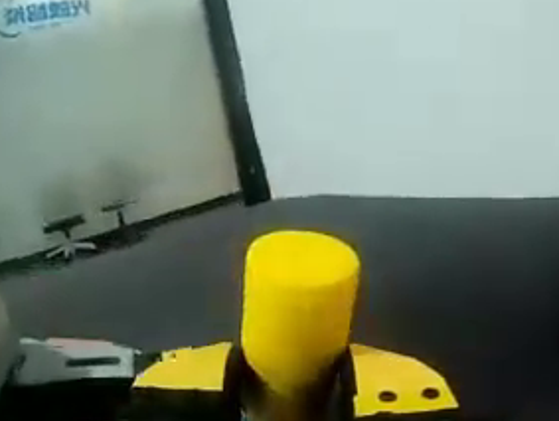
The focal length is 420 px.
Question: How far is the table @ <461, 275> from me, looking through this camera?
Answer: Approximately 15 inches.

Question: From this vantage point, how far off is the spot at <222, 236>?
Answer: Approximately 29 inches.

Question: Can you tell if the spot at <190, 66> is more than 50 inches away from the camera? (Y/N)
Answer: N.

Question: depth of the spot at <303, 289>
Answer: Approximately 4 inches.

Question: How far from the camera would you say the spot at <520, 151> is?
Answer: Approximately 20 inches.

Question: Figure out whether the spot at <295, 174> or the spot at <145, 364> is nearer the camera.
Answer: The spot at <145, 364>.

Question: What is the distance between the camera and the spot at <66, 119>?
Answer: Approximately 31 inches.

